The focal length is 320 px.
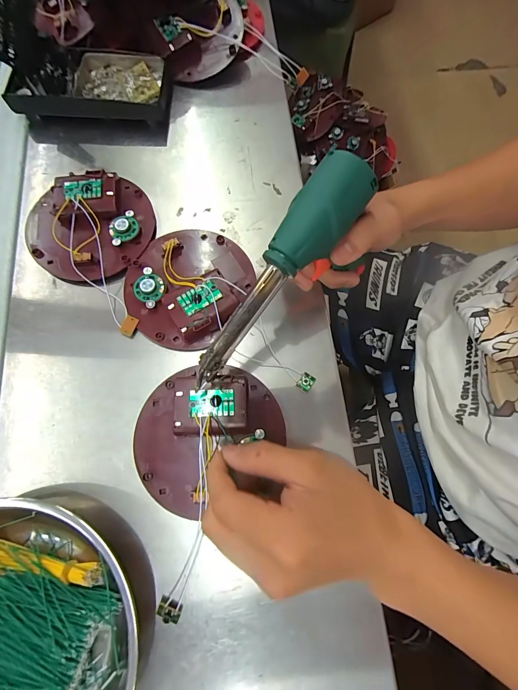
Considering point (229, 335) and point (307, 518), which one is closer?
point (307, 518)

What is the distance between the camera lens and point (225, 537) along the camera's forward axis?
0.184m

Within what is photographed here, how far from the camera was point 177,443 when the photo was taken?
26.0 cm

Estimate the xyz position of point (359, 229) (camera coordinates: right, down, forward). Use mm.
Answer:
(74, -85, 233)

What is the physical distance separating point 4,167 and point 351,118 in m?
0.691

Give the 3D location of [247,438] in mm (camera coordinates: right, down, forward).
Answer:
(-10, 77, 260)

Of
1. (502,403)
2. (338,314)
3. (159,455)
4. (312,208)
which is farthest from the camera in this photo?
(338,314)

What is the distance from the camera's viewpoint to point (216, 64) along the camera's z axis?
379 millimetres

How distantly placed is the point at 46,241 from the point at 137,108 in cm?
17.5

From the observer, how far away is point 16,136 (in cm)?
35.3

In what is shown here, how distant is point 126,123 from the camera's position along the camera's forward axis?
35.8cm

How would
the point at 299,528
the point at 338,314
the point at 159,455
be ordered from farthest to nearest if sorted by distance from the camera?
1. the point at 338,314
2. the point at 159,455
3. the point at 299,528

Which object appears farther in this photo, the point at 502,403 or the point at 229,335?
the point at 502,403

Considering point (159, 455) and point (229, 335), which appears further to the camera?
point (159, 455)

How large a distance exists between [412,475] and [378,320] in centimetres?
21.4

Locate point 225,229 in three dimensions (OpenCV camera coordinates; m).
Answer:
(-0.035, -0.120, 0.330)

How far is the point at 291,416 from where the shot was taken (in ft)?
1.985

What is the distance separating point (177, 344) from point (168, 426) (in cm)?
7.2

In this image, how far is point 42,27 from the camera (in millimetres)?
358

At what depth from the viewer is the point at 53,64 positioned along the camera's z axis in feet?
1.108

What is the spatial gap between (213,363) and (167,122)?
1.013ft

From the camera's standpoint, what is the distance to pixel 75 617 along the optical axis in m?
0.218

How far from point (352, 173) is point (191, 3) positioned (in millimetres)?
345
